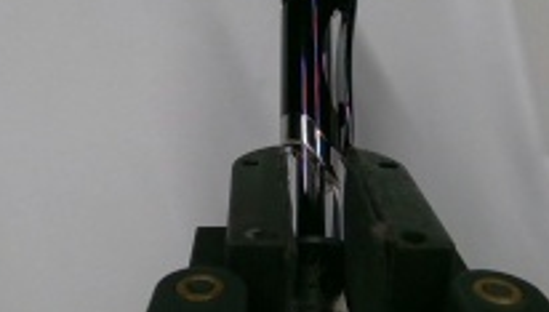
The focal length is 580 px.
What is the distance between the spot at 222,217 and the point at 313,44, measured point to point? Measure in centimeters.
I'd say 6.3 centimeters.
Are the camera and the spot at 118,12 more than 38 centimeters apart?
No.
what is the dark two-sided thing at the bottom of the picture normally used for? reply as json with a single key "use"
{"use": "gripping and holding objects"}
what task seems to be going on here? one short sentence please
the gripper seems to be holding a glossy, dark, tube-like object.
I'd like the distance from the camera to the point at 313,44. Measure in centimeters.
I'd estimate 10.2 centimeters.
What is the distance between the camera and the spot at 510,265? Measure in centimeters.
About 14.7 centimeters.
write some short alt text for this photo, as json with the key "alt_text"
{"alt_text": "a shiny dark cylindrical object between black gripper jaws, against a plain pale grey background"}
